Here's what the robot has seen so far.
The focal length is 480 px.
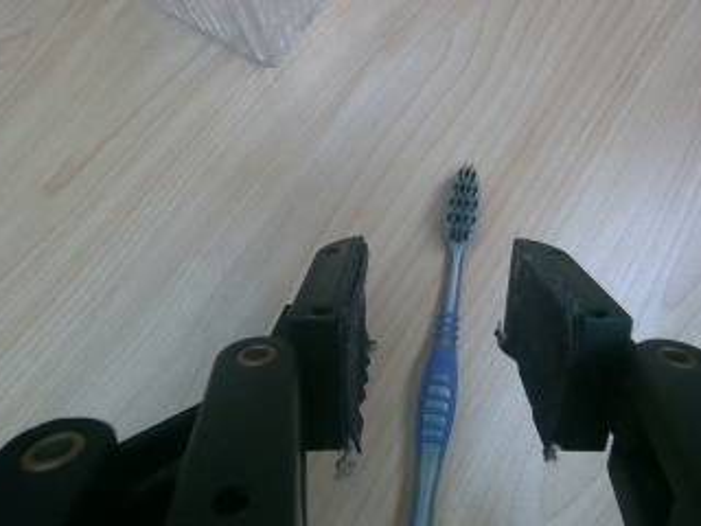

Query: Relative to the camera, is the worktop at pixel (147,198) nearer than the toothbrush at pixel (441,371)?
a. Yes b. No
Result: b
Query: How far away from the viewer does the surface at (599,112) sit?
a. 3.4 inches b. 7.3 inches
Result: b
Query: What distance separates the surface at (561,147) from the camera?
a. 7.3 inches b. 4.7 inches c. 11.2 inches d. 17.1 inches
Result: a
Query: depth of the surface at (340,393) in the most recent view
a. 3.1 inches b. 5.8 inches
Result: a
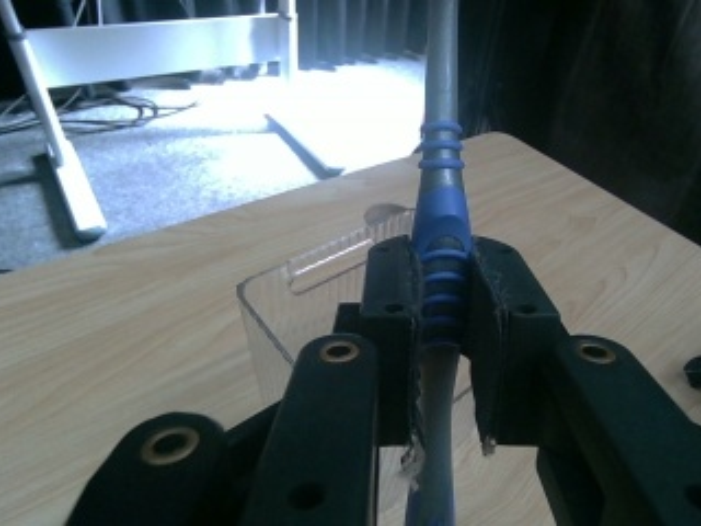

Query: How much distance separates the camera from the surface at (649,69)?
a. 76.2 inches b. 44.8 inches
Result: b
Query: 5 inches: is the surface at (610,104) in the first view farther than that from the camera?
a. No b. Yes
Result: b
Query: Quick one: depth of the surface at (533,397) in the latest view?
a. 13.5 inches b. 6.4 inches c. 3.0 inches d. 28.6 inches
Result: c
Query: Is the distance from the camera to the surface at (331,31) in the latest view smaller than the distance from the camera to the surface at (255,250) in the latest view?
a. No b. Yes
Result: a
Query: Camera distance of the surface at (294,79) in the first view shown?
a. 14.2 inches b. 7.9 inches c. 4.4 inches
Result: b
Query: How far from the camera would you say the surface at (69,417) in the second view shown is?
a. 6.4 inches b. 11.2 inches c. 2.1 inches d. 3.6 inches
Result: b
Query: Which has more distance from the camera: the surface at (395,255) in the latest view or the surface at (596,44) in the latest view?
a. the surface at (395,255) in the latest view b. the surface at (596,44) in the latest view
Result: b
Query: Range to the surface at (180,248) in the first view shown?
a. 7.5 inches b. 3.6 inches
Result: a
